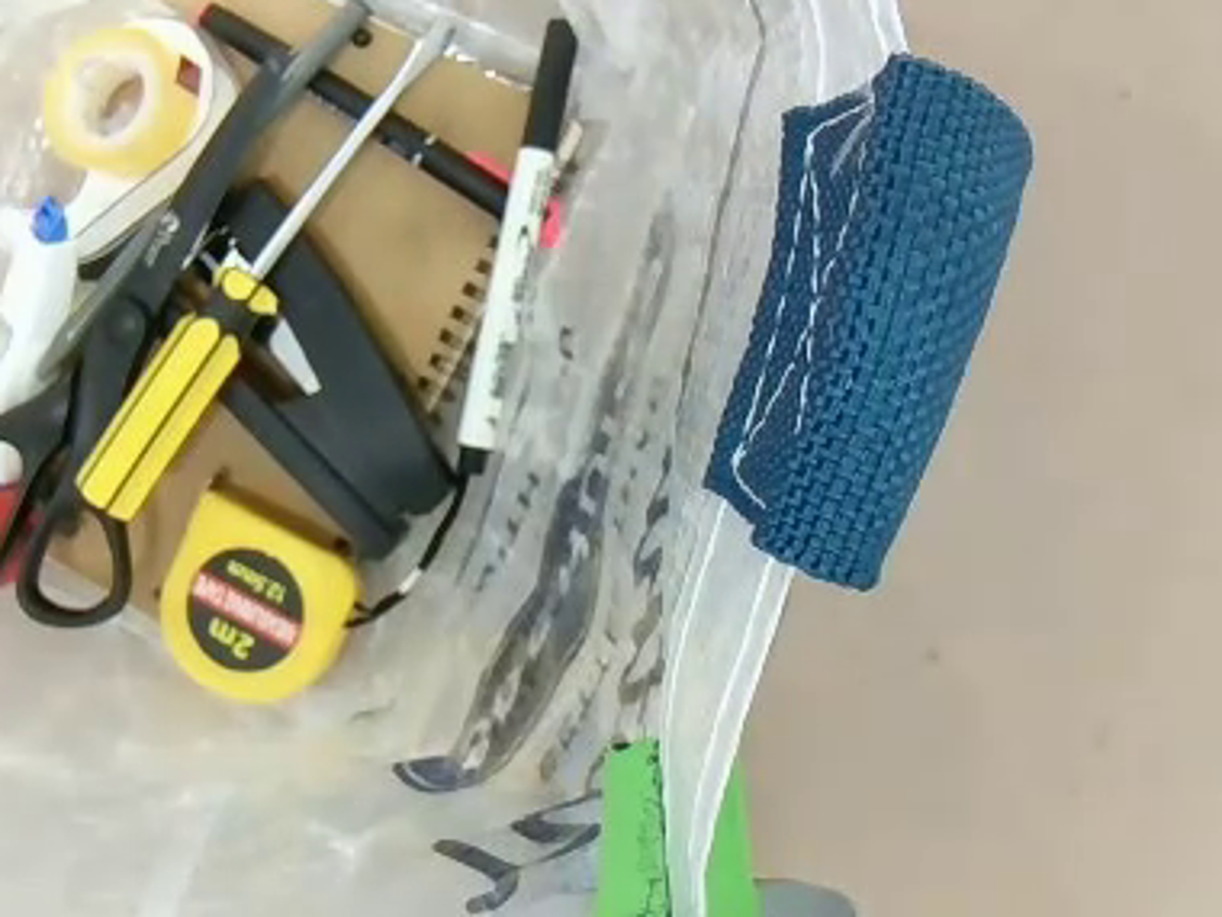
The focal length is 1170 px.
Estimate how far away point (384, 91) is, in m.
0.28
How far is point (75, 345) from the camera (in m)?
0.27
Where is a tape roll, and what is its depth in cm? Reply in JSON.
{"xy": [120, 88], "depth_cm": 26.6}
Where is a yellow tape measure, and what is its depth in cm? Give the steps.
Position in the image: (255, 603)
Endpoints: (173, 570), (337, 652)
Span in the image = √((337 - 173)² + (652 - 570)²) = 183 px
True span ≈ 4.8 cm
Distance from the camera = focal length · true span / span in the image = 1170 · 4.8 / 183 = 30.7 cm
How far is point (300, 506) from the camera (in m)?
0.29
